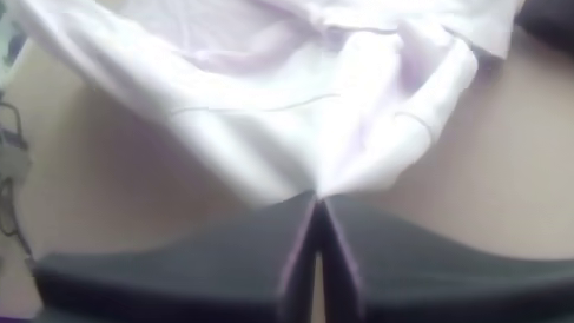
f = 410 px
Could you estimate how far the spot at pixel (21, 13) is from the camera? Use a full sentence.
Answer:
Measured from the camera, the spot at pixel (21, 13) is 0.269 metres away.
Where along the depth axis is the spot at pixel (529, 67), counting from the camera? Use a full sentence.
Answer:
The camera's distance to the spot at pixel (529, 67) comes out to 0.279 metres.
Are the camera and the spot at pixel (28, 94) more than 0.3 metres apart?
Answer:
Yep.
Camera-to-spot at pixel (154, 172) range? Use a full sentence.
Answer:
The spot at pixel (154, 172) appears at a camera distance of 0.444 metres.
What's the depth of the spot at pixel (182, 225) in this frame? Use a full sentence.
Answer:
The z-distance from the camera to the spot at pixel (182, 225) is 0.406 metres.
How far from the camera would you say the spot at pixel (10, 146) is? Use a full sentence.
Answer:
Along the camera's viewing axis, the spot at pixel (10, 146) is 0.573 metres out.
